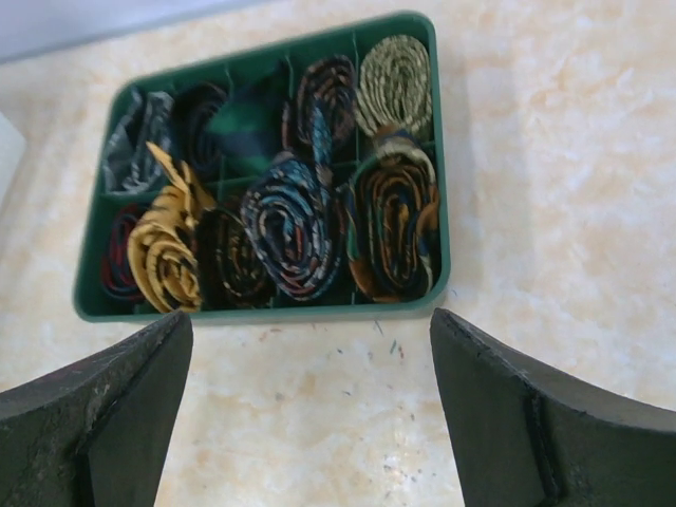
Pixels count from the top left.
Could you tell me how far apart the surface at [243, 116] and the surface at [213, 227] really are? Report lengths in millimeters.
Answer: 91 millimeters
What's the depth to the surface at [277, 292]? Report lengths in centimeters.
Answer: 33.6 centimeters
